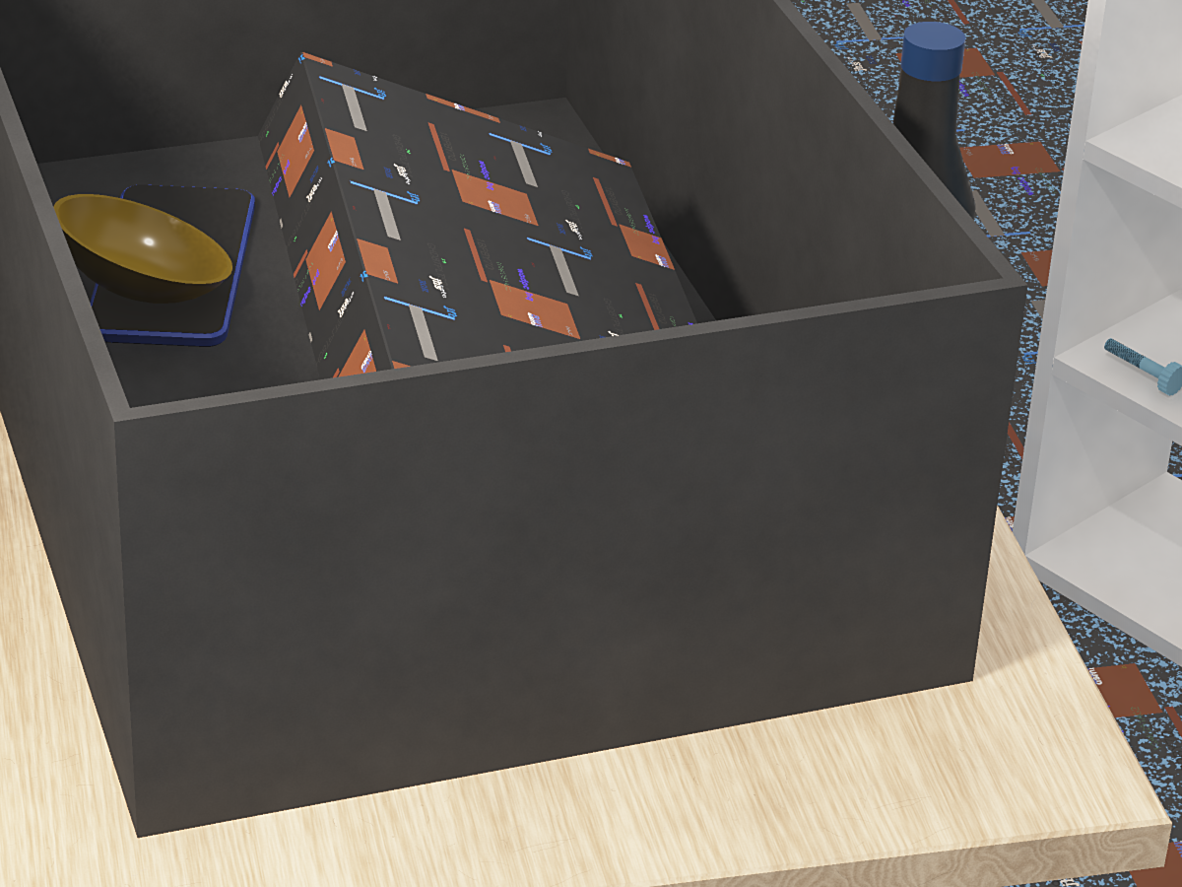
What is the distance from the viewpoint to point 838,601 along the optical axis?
143.3 centimetres

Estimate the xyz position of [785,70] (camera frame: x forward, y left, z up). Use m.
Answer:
(1.580, -0.098, 0.187)

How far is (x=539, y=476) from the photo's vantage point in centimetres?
133.6

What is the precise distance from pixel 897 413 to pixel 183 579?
0.320 m

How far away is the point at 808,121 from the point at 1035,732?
0.326 meters

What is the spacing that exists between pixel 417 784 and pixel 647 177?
20.39 inches

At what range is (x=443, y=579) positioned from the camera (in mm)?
1351

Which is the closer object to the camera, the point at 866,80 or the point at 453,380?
the point at 453,380

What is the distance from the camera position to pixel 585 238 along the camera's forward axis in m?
1.572

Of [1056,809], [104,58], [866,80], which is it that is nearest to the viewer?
[1056,809]

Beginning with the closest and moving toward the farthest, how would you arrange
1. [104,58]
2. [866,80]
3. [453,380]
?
[453,380]
[104,58]
[866,80]

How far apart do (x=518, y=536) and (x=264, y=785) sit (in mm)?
161

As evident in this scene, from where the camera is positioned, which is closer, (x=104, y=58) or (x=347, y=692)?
(x=347, y=692)

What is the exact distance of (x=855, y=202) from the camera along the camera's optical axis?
1.518m

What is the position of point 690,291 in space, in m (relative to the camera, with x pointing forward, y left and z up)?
(1.762, -0.056, 0.085)

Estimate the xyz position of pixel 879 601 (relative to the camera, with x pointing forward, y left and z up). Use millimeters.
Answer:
(1441, -132, -72)

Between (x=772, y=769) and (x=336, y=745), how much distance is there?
0.659ft

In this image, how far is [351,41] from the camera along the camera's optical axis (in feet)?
6.145

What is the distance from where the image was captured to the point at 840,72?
1520mm

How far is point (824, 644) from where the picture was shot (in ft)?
4.741

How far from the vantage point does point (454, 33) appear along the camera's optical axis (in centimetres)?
189.3

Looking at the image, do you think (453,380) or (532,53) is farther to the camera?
(532,53)

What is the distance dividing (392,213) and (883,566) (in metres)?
0.288
